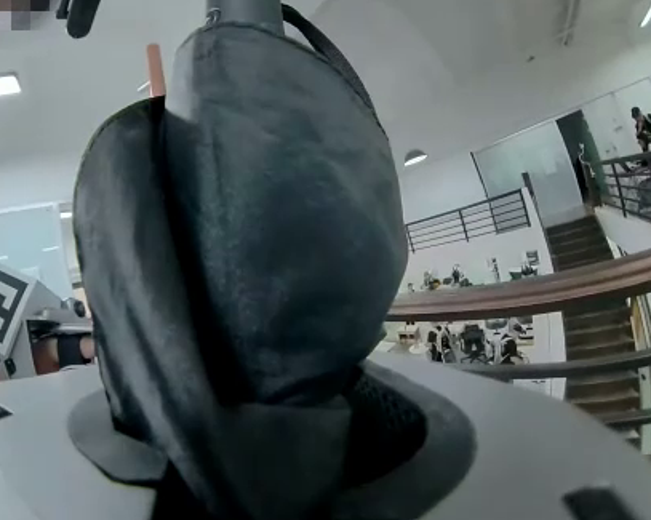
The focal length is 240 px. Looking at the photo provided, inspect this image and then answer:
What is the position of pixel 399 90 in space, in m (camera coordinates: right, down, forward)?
(1.477, -3.009, 3.781)

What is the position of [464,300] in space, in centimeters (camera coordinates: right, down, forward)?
(37.7, 11.3, 63.6)

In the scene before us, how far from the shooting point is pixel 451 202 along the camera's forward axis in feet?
17.84

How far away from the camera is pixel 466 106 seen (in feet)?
13.58

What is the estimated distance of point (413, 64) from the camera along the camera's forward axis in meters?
3.15

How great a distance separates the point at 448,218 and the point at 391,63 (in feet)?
12.31

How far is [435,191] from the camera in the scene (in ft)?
18.18

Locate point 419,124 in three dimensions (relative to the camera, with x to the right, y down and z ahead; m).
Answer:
(2.163, -2.855, 4.720)

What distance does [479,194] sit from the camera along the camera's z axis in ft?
16.70

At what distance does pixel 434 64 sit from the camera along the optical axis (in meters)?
3.22

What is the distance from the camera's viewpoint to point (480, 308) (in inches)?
23.73

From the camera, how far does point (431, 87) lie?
382.0cm

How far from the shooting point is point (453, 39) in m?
2.67
